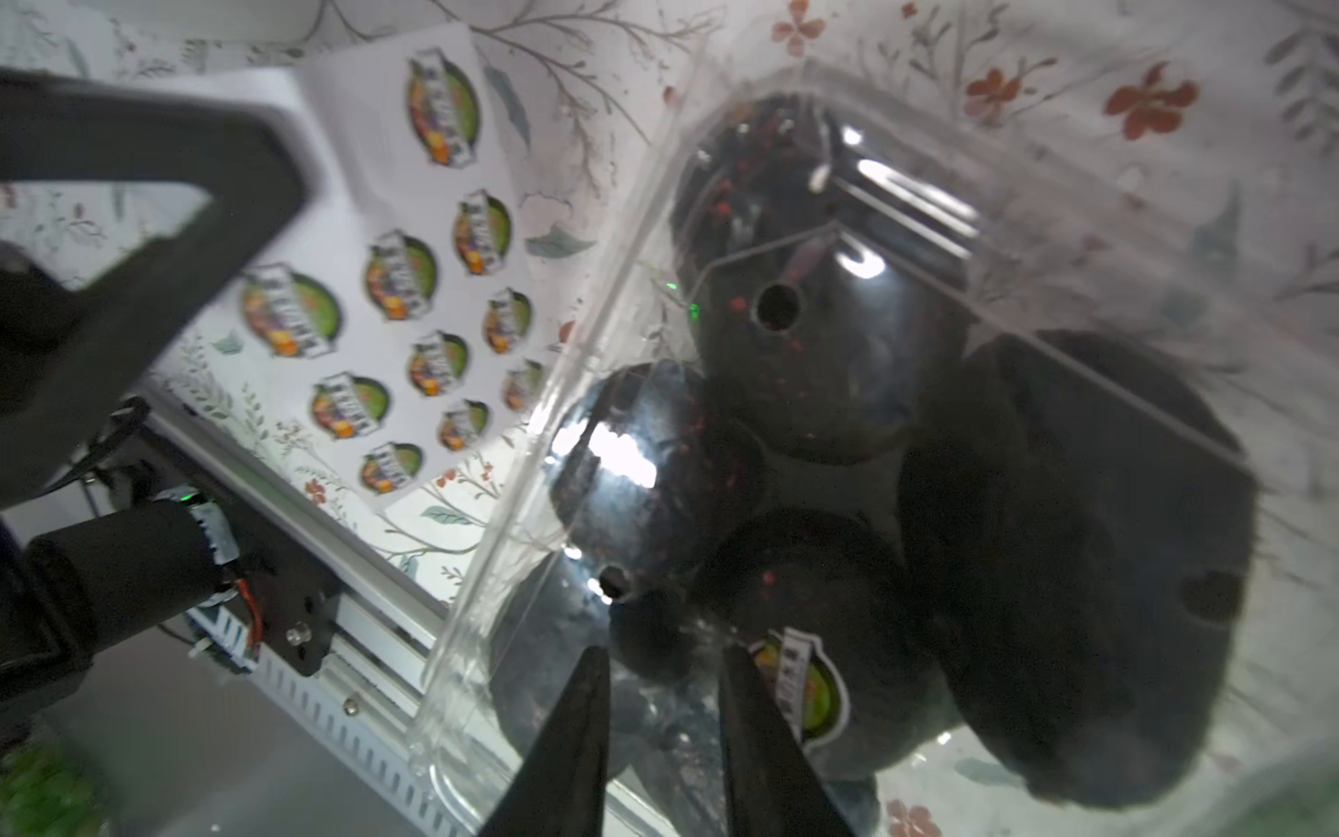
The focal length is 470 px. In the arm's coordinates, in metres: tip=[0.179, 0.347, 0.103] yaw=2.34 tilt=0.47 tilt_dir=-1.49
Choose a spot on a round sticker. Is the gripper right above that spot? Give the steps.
Round sticker: at (805, 692)
Where the gripper would land: (752, 515)
Gap right in the image ~ 0.026 m
Gap up in the image ~ -0.006 m
Image right, in the arm's axes = (cos(yaw), sin(yaw)) = (cos(2.34), sin(2.34)) = (-0.696, 0.718)
Image up, in the arm's axes = (-sin(yaw), cos(yaw)) = (-0.718, -0.696)
Move = gap right * image right + gap up * image up = 0.026 * (-0.696, 0.718) + (-0.006) * (-0.718, -0.696) = (-0.014, 0.023) m
Target = tip + move = (0.179, 0.347) + (-0.014, 0.023) = (0.165, 0.370) m
Length of the move = sqrt((-0.014)**2 + 0.023**2) = 0.027 m
Lined up (within 0.02 m)? 0.027 >= 0.02, so no
